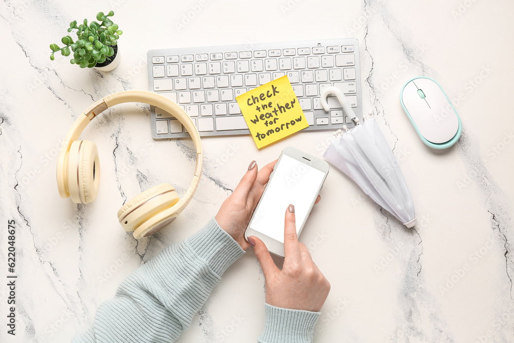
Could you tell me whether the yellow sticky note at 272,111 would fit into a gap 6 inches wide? yes
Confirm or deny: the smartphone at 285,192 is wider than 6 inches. no
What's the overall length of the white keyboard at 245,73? 11.4 inches
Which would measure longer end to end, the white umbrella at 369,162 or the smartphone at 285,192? the white umbrella
